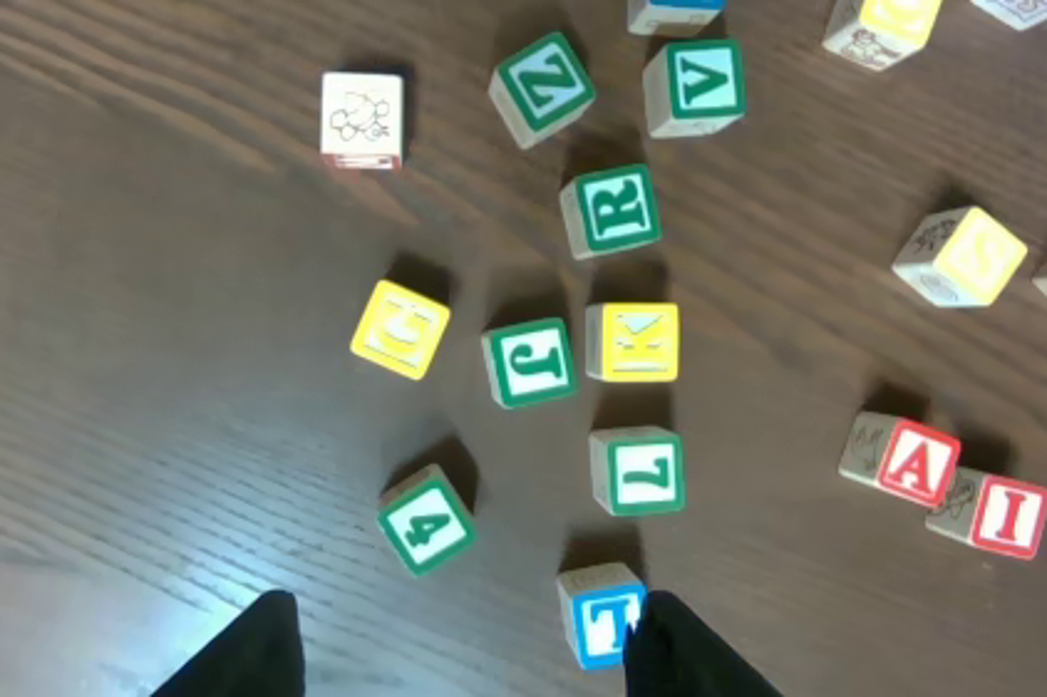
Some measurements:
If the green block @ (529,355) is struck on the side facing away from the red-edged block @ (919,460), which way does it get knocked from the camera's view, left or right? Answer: Right
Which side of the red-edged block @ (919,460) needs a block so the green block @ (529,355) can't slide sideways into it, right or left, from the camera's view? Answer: Left
